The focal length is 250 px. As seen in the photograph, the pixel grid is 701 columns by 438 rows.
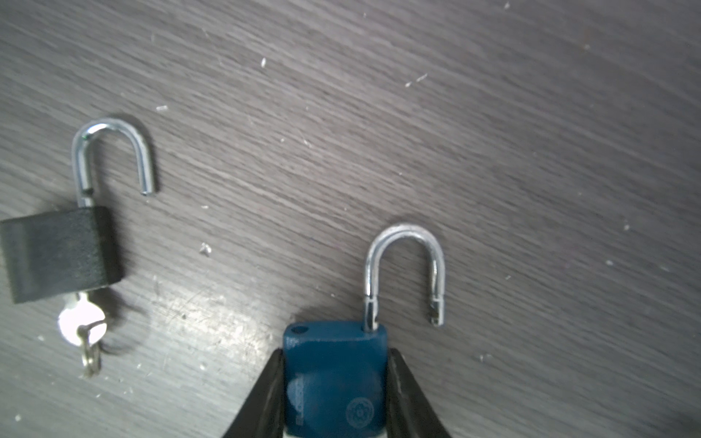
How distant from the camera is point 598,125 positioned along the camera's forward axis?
93mm

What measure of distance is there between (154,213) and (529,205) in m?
0.146

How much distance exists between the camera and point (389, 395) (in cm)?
8.3

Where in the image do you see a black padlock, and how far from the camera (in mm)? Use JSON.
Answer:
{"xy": [61, 254], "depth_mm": 86}

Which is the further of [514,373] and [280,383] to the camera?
[514,373]

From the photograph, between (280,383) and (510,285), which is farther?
(510,285)

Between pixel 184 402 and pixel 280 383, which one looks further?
pixel 184 402

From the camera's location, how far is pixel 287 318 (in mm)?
98

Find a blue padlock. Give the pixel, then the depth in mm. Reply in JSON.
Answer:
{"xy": [335, 379], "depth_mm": 83}

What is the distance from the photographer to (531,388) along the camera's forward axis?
9.8 cm

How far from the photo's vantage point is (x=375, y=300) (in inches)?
3.66

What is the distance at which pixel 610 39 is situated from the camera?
0.092 m

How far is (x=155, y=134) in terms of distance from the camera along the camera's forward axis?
0.095m

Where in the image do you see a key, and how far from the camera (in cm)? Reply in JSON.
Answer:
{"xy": [81, 325], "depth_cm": 9.3}

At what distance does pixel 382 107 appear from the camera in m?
0.094

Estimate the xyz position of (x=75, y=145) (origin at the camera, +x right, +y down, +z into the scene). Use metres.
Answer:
(-0.098, -0.027, 0.093)

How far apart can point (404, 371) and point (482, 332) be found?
42mm

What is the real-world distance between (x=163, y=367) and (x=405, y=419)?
3.74 inches

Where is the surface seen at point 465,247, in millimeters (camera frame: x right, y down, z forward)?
(51, 10, 96)
